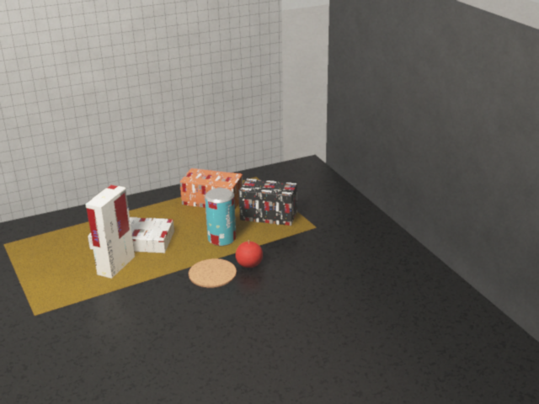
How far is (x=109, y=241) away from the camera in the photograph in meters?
1.54

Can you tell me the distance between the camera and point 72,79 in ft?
6.43

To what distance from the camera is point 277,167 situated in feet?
6.67

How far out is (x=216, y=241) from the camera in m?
1.67

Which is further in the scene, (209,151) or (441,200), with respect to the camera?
(209,151)

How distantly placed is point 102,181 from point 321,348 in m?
1.02

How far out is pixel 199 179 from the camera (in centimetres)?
182.4

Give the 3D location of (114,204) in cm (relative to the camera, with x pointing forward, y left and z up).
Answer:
(153.3, 32.7, -0.6)

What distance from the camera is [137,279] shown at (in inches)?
61.82

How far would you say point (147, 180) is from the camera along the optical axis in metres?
2.19

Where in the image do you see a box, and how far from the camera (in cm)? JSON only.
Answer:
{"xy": [205, 183], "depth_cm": 180.8}

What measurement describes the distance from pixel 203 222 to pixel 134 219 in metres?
0.17

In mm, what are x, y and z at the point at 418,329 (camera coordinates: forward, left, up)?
(1406, -288, -247)

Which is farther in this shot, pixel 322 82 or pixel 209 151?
pixel 322 82

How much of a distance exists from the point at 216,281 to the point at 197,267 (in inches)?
2.83

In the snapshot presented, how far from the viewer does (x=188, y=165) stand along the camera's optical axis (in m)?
2.23

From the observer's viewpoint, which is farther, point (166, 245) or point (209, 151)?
point (209, 151)

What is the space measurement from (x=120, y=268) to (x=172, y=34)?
2.440ft
